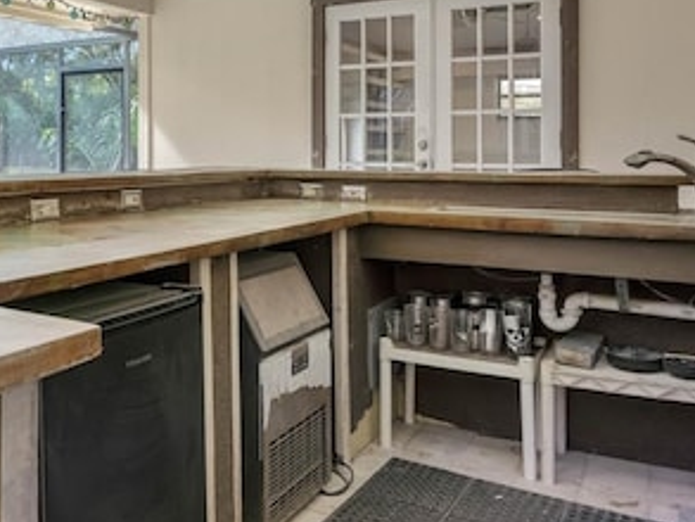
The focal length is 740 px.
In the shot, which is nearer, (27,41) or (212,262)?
(212,262)

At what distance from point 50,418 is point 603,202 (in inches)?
93.5

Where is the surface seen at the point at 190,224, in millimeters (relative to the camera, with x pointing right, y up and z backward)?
(-528, 123, -2418)

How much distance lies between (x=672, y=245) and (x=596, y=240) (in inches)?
8.7

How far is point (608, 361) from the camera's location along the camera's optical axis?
295 cm

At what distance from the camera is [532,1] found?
4922 mm

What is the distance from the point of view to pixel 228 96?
5922 millimetres

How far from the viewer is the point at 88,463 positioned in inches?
57.3

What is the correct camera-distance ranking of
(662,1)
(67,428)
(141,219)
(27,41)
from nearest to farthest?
1. (67,428)
2. (141,219)
3. (662,1)
4. (27,41)

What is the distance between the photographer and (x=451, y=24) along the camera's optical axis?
5129 millimetres

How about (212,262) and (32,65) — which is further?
(32,65)

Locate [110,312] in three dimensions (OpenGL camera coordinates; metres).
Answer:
(-0.52, -0.11, -1.56)

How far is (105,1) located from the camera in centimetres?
552

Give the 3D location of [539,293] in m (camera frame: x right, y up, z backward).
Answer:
(0.74, -0.11, -3.15)

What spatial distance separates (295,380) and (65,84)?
5.50 metres

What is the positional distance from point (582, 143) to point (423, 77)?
3.70 feet

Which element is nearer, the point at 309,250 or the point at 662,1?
the point at 309,250

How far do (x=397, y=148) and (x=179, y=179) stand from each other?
2.69m

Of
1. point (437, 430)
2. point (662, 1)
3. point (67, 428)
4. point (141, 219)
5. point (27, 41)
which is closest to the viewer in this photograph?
point (67, 428)

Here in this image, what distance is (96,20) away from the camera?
5.85 meters

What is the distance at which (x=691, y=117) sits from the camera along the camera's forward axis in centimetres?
465

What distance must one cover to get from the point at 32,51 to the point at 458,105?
13.7 feet

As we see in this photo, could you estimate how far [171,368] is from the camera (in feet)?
5.59
